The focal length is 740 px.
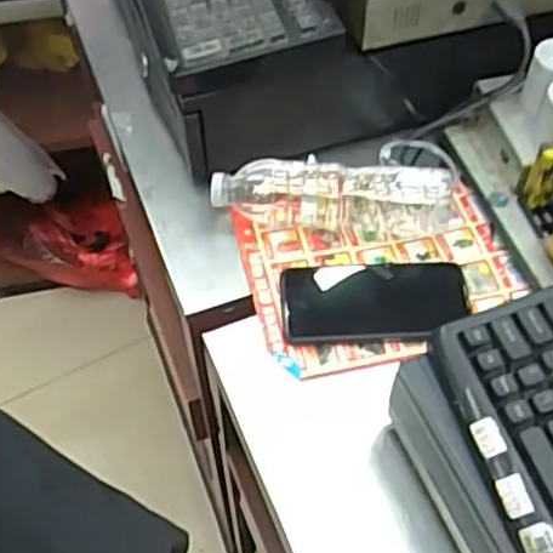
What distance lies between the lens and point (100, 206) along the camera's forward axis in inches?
61.55

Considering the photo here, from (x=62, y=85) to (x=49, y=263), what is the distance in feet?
1.370

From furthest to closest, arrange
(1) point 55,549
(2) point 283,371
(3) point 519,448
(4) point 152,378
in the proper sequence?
1. (4) point 152,378
2. (2) point 283,371
3. (3) point 519,448
4. (1) point 55,549

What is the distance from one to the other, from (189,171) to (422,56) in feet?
0.828

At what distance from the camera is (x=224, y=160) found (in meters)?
0.727

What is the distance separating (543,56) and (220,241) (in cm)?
34.9

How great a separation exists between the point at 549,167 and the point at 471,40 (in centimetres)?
15.3

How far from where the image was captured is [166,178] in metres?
0.742

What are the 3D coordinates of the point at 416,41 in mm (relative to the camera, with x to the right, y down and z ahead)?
(130, -218, 674)

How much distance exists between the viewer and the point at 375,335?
0.630 m

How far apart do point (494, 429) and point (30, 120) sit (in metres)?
1.186

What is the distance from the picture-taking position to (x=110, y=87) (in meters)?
0.871

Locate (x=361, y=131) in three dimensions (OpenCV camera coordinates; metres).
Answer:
(0.089, -0.151, 0.758)

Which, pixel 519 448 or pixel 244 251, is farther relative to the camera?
pixel 244 251

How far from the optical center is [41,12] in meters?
1.118

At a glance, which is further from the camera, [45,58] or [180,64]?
[45,58]

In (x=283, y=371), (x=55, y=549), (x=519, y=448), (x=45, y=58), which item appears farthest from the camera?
(x=45, y=58)

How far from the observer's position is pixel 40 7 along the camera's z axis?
1.104m

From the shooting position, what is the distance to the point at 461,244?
2.248 feet

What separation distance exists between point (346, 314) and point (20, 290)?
3.924ft

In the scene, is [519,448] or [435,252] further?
[435,252]

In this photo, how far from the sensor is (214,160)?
2.370 feet

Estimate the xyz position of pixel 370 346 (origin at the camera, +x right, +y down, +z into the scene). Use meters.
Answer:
(0.081, 0.059, 0.628)
